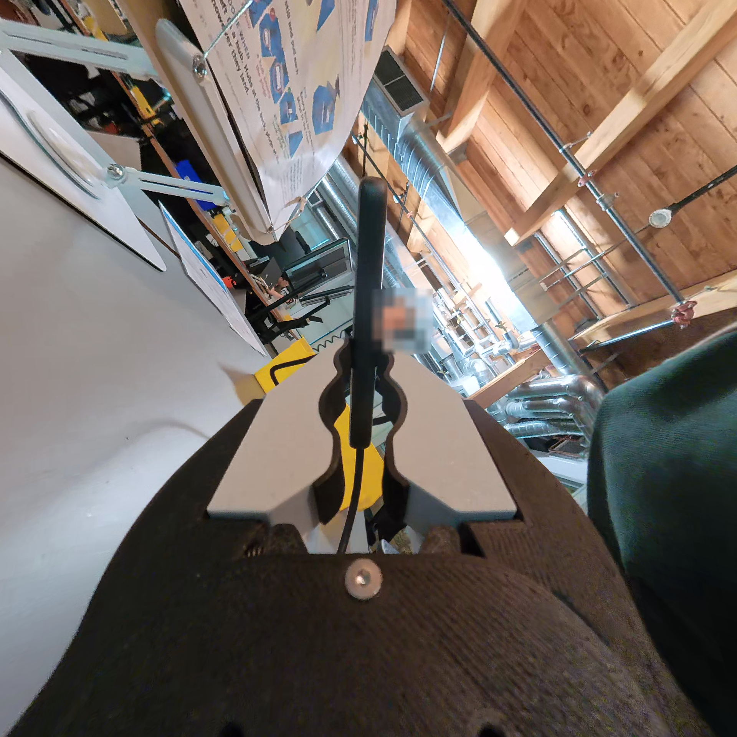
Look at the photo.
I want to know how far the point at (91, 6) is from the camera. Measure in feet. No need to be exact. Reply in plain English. Estimated at 9 ft.
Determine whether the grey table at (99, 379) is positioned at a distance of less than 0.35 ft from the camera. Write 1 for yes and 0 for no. 0
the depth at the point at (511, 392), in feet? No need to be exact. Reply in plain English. 11 ft from the camera.
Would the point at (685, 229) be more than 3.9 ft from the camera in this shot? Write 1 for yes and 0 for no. 1
